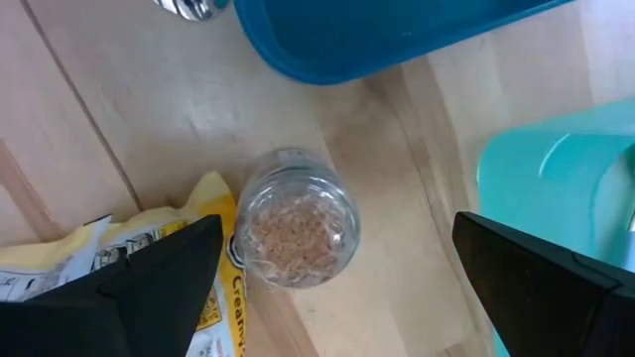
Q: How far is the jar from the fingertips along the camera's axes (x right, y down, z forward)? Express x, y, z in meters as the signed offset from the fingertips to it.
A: (-0.015, -0.007, -0.018)
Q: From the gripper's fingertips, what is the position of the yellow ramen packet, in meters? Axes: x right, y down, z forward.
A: (-0.112, 0.015, 0.010)
